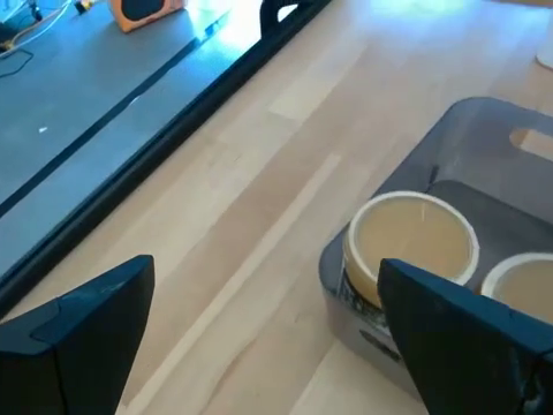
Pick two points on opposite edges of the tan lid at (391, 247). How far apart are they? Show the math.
Actual size ≈ 6.0 cm
Edges: (345, 260), (470, 226)
Size in pixels = √((470 − 345)² + (260 − 226)²) = 130 px
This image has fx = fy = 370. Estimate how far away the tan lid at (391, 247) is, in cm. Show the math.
Distance = focal length × actual size / size in pixels = 370 × 6.0 / 130 = 17.1 cm
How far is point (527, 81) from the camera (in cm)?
37.6
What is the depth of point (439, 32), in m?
0.446
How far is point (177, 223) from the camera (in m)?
0.351
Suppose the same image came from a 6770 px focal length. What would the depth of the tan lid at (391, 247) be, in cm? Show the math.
Distance = focal length × actual size / size in pixels = 6770 × 6.0 / 130 = 312.5 cm
